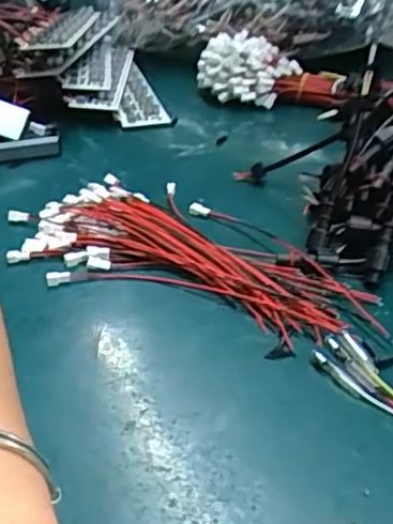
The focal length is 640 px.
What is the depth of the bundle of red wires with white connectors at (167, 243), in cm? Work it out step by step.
Edge pixels: (8, 219), (379, 322)
Physical size ≈ 22.2 cm
Size in pixels = √((379 - 8)² + (322 - 219)²) = 385 px
Distance from the camera = focal length × physical size / size in pixels = 640 × 22.2 / 385 = 36.9 cm
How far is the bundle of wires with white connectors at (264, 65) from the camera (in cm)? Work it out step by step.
Edge pixels: (216, 35), (335, 95)
Physical size ≈ 11.4 cm
Size in pixels = √((335 - 216)² + (95 - 35)²) = 133 px
Distance from the camera = focal length × physical size / size in pixels = 640 × 11.4 / 133 = 54.9 cm
